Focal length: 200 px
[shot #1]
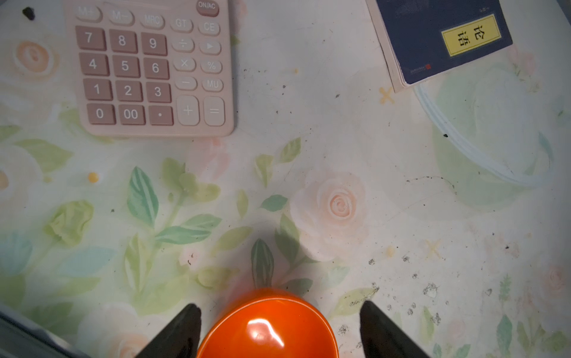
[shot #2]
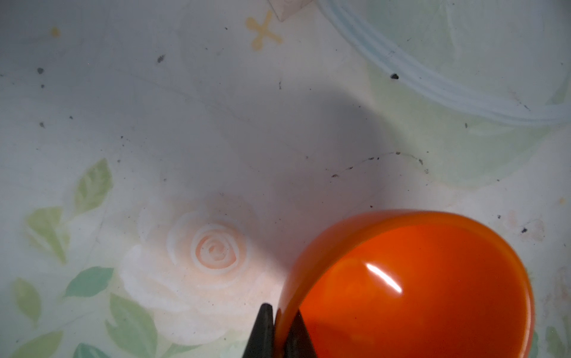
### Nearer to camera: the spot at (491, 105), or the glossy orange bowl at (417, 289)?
Of the spot at (491, 105) and the glossy orange bowl at (417, 289), the lower depth value goes to the glossy orange bowl at (417, 289).

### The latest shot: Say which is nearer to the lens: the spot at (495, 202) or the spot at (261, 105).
Between the spot at (495, 202) and the spot at (261, 105), the one closer to the camera is the spot at (261, 105).

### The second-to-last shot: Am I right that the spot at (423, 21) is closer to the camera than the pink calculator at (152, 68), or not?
no

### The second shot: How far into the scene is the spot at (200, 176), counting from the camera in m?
Seen from the camera, the spot at (200, 176) lies at a depth of 0.12 m.

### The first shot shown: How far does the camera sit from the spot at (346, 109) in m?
Seen from the camera, the spot at (346, 109) lies at a depth of 0.22 m.

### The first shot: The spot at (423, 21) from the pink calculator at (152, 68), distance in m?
The direct distance between the spot at (423, 21) and the pink calculator at (152, 68) works out to 0.29 m.

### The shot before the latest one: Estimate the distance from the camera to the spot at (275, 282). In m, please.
The distance between the lens and the spot at (275, 282) is 0.21 m.

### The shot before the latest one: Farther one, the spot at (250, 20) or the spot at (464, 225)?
When the spot at (250, 20) and the spot at (464, 225) are compared by camera distance, the farther is the spot at (464, 225).

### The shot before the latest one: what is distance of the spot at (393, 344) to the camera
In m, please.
The camera's distance to the spot at (393, 344) comes out to 0.07 m.

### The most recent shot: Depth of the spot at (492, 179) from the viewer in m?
The spot at (492, 179) sits 0.16 m from the camera.

